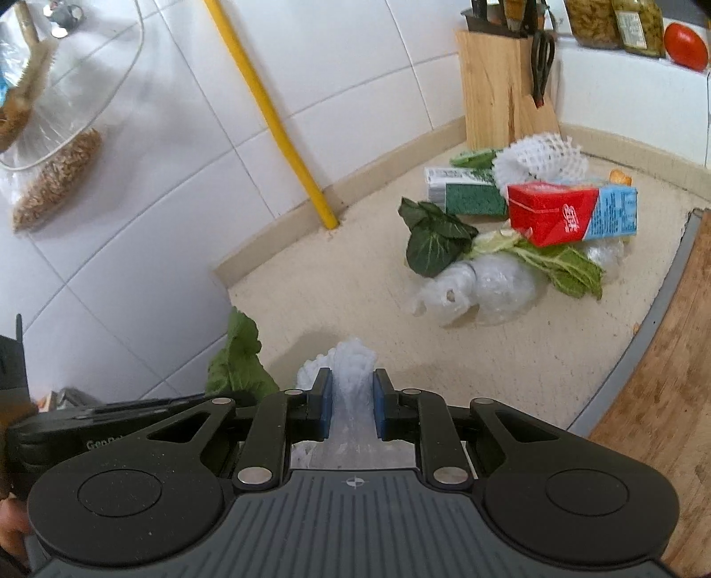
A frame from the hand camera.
**Is it the surface at 150,242 or the surface at 607,458 that's closer to the camera? Reply in plain English.**
The surface at 607,458, it seems.

**Is the surface at 322,348 farther from the camera than the surface at 409,179? (Y/N)**
N

**Please report the distance between the lens and the surface at 286,403. Give it in centimeters. Reply in plain English.**
It's roughly 8.8 centimetres from the lens.

